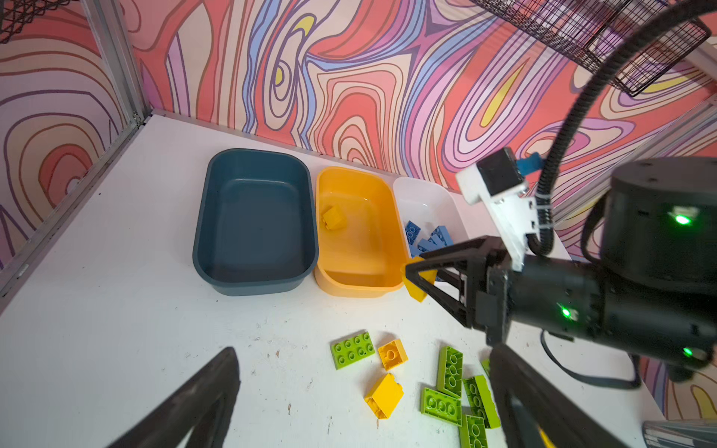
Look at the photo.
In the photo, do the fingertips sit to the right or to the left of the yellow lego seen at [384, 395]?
Left
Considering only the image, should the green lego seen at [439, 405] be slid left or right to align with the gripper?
Left
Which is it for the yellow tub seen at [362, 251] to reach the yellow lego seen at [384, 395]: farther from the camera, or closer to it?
Closer
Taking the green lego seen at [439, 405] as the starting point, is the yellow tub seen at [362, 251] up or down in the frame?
Up
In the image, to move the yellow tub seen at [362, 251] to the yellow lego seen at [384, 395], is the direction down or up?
Down
